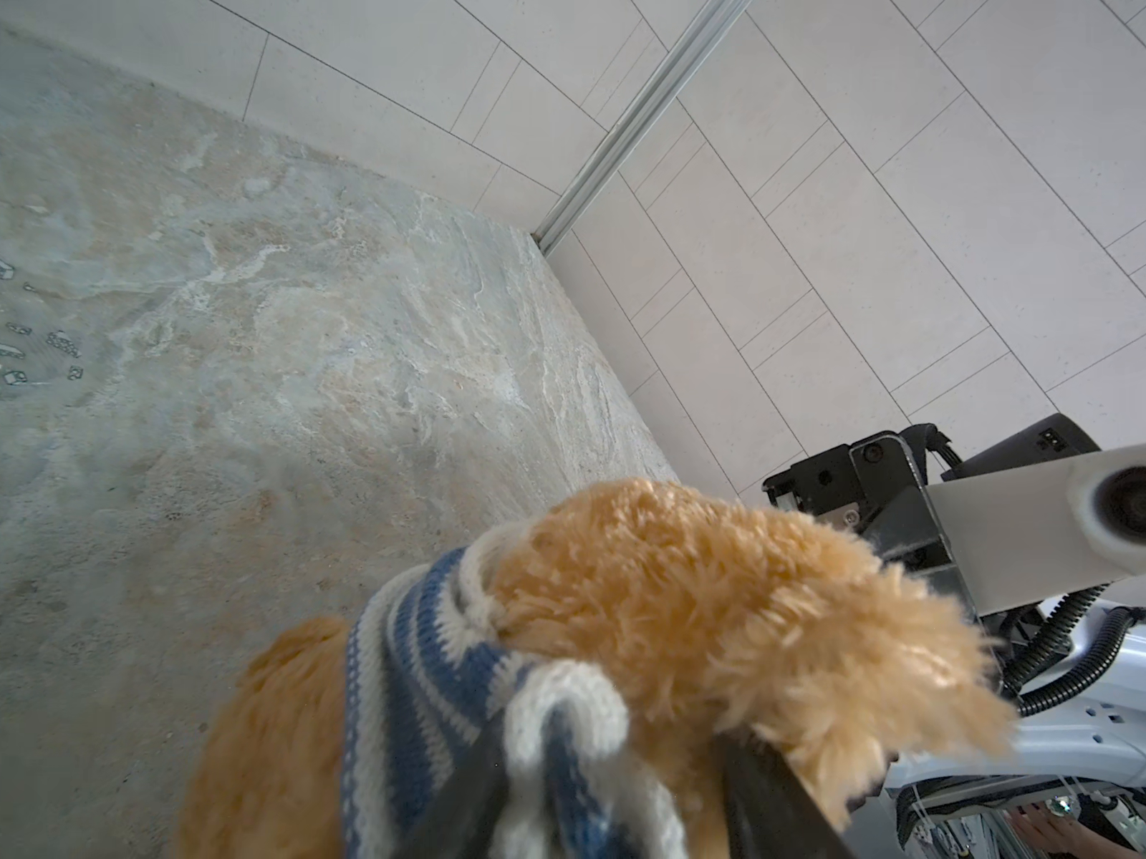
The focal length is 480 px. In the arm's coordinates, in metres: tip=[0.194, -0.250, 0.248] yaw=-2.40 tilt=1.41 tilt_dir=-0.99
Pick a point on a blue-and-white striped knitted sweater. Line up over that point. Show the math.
Blue-and-white striped knitted sweater: at (435, 675)
Going straight down, the gripper lands at: (615, 735)
Error right in the image ≈ -0.029 m
Error up in the image ≈ 0.009 m
Image right, in the arm's axes = (cos(yaw), sin(yaw)) = (cos(-2.40), sin(-2.40)) = (-0.737, -0.675)
Image up, in the arm's axes = (-sin(yaw), cos(yaw)) = (0.675, -0.737)
Move = error right × image right + error up × image up = -0.029 × (-0.737, -0.675) + 0.009 × (0.675, -0.737) = (0.027, 0.013) m
Target = tip + move = (0.194, -0.250) + (0.027, 0.013) = (0.221, -0.237) m
Distance to move = √(0.027² + 0.013²) = 0.030 m
Lined up before the move (within 0.02 m)? 0.030 ≥ 0.02, so no
